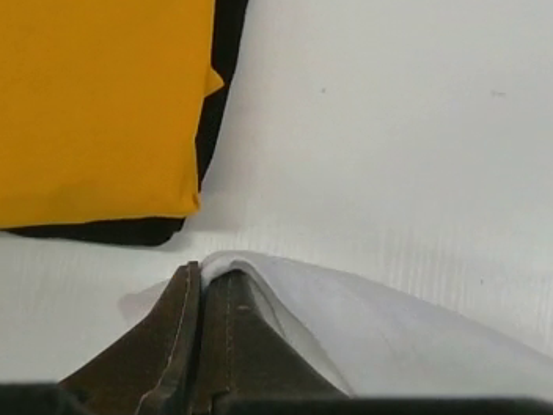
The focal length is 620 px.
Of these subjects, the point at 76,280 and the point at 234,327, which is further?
the point at 76,280

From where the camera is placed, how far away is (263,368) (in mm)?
86

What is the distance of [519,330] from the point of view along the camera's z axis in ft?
1.17

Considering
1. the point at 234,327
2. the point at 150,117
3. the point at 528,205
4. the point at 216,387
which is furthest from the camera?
the point at 528,205

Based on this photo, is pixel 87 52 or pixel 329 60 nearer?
pixel 87 52

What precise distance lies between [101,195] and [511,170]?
0.24m

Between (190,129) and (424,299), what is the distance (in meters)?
0.17

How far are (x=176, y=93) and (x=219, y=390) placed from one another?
272mm

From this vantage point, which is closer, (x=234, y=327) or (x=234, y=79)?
(x=234, y=327)

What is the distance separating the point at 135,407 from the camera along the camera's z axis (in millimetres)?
69

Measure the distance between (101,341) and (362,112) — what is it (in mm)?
217

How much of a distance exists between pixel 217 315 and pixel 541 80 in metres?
0.33

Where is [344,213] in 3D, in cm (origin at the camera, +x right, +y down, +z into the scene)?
(4.1, 0.3, 37.8)

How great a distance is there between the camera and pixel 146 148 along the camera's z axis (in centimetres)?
32.7

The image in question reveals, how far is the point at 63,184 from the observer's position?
0.33m

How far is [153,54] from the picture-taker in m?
0.34

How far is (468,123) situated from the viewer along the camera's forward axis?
0.38 m

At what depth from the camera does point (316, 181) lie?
0.38 meters

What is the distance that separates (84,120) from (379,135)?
0.580 feet

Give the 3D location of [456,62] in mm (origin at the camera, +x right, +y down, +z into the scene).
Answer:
(111, -90, 386)

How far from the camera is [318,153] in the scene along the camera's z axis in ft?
1.27

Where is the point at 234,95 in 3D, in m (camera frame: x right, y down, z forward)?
(-0.027, -0.073, 0.399)

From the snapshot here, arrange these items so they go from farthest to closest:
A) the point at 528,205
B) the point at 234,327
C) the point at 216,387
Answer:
1. the point at 528,205
2. the point at 234,327
3. the point at 216,387
